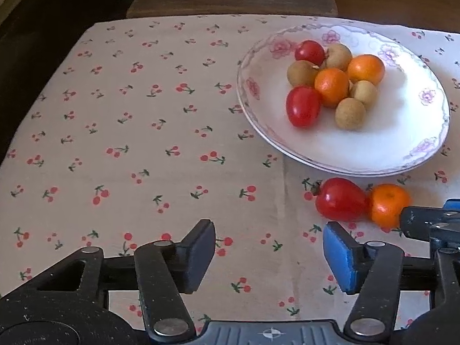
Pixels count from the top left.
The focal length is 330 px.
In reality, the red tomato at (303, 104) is 2.9cm wide.
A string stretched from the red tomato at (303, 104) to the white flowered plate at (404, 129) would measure 9.6cm.
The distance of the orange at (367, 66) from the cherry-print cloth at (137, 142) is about 21.4cm.
